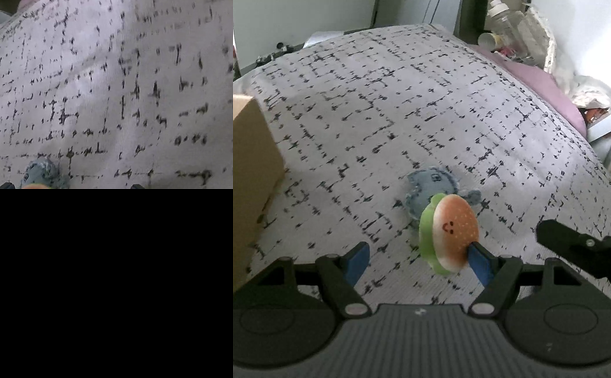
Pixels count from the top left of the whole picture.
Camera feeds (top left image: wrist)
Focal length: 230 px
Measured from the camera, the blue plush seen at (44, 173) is 22 cm away.
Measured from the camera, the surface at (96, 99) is 23 cm away.
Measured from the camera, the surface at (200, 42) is 17 cm away.
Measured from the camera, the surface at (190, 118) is 16 cm away.
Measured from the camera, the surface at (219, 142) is 14 cm away.
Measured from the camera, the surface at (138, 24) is 22 cm away.
